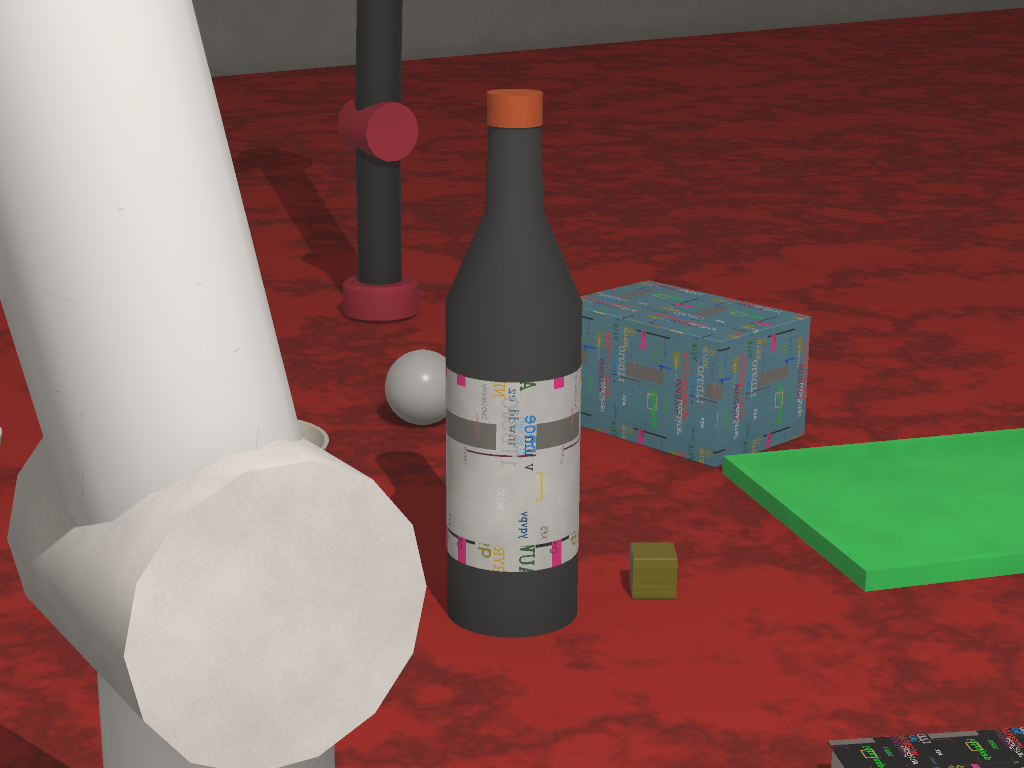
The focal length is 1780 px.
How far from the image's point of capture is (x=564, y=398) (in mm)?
974

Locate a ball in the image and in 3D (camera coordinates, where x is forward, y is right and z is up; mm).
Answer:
(418,387), at (1342, -71, -3)

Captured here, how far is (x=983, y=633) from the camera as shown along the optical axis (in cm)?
100.9

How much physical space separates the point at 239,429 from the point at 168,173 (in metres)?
0.082

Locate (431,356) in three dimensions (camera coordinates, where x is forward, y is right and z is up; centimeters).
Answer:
(135.5, -6.1, 2.1)

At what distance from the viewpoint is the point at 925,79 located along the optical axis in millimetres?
3535

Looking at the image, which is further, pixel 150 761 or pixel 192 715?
pixel 150 761

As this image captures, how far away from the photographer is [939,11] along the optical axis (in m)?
4.994

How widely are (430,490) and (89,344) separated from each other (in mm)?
727

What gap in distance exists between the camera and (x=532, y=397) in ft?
3.157

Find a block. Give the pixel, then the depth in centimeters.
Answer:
(653, 571), 104.8 centimeters

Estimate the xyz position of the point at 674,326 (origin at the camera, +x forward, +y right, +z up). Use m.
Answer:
(1.293, 0.118, 0.042)

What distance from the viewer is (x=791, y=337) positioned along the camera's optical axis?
131.3 centimetres

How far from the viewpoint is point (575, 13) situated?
13.481 ft

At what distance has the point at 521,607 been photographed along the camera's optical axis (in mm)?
996

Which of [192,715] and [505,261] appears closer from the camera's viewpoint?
[192,715]

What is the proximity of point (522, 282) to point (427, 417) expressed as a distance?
1.367 ft

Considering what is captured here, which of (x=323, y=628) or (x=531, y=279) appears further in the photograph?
(x=531, y=279)

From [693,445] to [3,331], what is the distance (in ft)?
2.296
